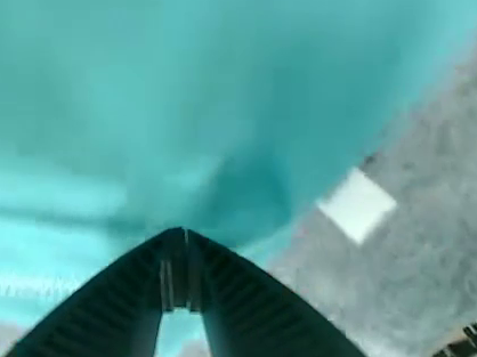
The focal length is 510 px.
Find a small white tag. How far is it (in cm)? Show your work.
Position in the image: (355, 204)
Edges: (337, 225), (377, 183)
Apparent size = √((377 - 337)² + (225 - 183)²) = 58 px
Actual size ≈ 1.8 cm
Depth = focal length × actual size / apparent size = 510 × 1.8 / 58 = 15.8 cm
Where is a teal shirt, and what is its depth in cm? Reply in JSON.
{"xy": [139, 31], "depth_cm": 10.7}
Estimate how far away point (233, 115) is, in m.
0.121
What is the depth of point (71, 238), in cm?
13.1
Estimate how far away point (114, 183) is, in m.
0.124
